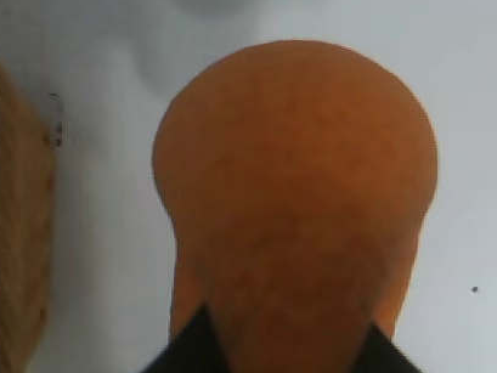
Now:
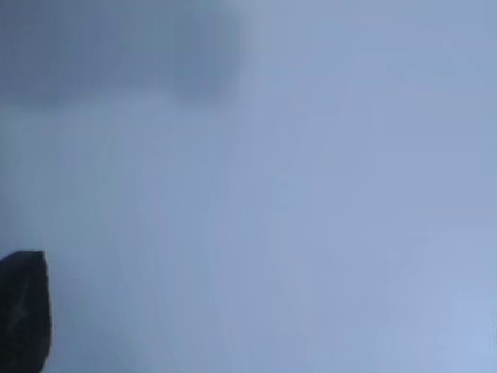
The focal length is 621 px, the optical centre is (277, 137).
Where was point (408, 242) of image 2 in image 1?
out of view
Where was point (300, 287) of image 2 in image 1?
[441, 177]
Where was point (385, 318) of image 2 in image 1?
out of view
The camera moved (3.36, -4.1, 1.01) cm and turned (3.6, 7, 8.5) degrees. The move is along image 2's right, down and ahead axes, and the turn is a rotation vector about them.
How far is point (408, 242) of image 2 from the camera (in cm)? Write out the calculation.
Same point in image 1: out of view, so can't triangulate
Estimated depth ≈ 28.9 cm
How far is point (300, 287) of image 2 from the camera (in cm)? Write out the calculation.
Same point in image 1: (441, 177)
Lens distortion: small
With the camera's turn undone = (441, 177) rotated by (-3.6, -7, -8.5) degrees = (370, 196)
Parallax in y = 196 - 287 = -91 px
Pixels from centre = 196 - 137 = 59 px
Depth = (focal length · move down - pixels from centre · move ahead) / parallax = (621 · (-4.1) - 59 · 1.01) / (-91) = (-2546.1 - 59.59) / (-91) = -2605.69 / (-91) = 28.6 cm
